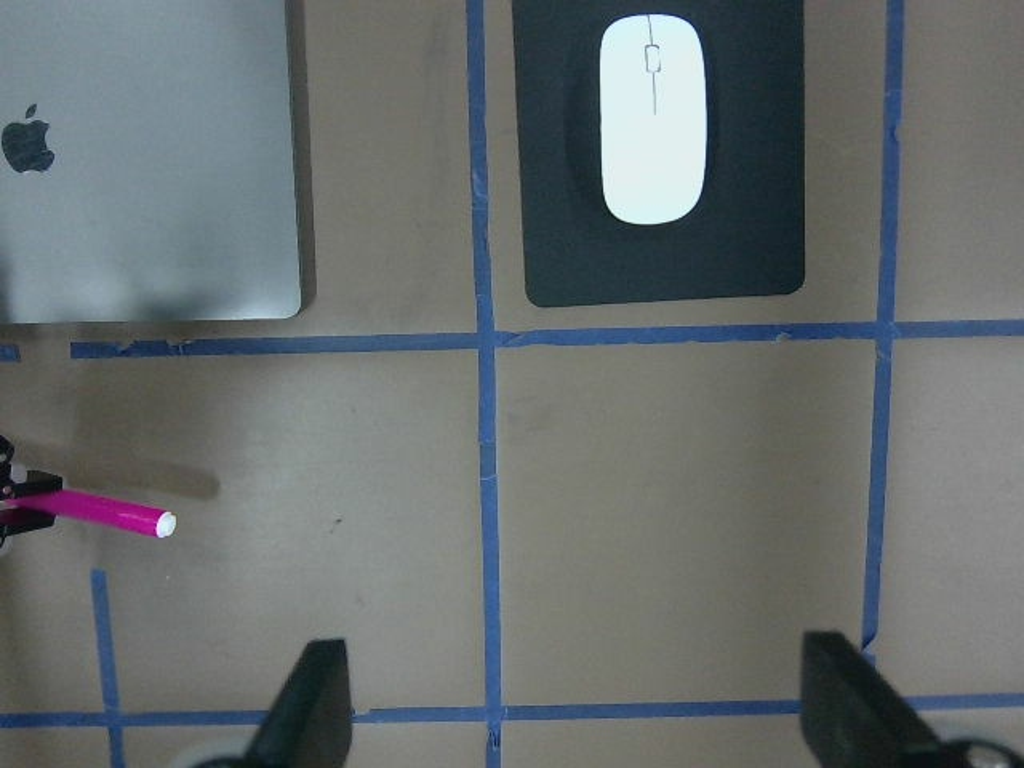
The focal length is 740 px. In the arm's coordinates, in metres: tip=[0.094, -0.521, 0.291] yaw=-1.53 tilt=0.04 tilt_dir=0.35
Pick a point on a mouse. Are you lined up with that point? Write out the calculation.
Mouse: pixel (652, 52)
Spot straight below the gripper: (542, 442)
Offset right in the picture ≈ 0.063 m
Offset up in the picture ≈ 0.216 m
Picture right, in the arm's axes = (cos(yaw), sin(yaw)) = (cos(-1.53), sin(-1.53)) = (0.041, -0.999)
Picture up, in the arm's axes = (-sin(yaw), cos(yaw)) = (0.999, 0.041)
Move = offset right × picture right + offset up × picture up = 0.063 × (0.041, -0.999) + 0.216 × (0.999, 0.041) = (0.218, -0.054) m
New position = tip + move = (0.094, -0.521) + (0.218, -0.054) = (0.312, -0.575) m
Length of the move = √(0.218² + (-0.054)²) = 0.225 m
Lined up (within 0.02 m)? 0.225 ≥ 0.02, so no
